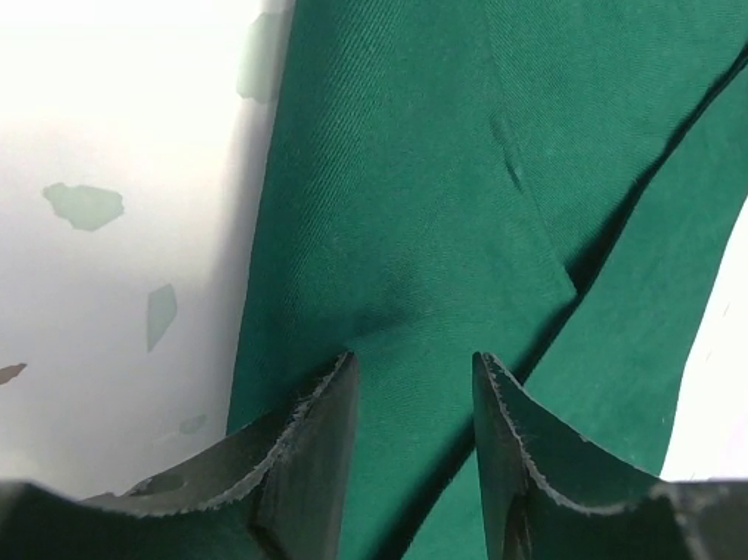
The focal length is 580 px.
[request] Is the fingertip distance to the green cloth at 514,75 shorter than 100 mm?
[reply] Yes
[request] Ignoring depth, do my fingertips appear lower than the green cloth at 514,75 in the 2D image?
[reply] Yes
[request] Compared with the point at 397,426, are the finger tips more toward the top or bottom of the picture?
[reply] Top
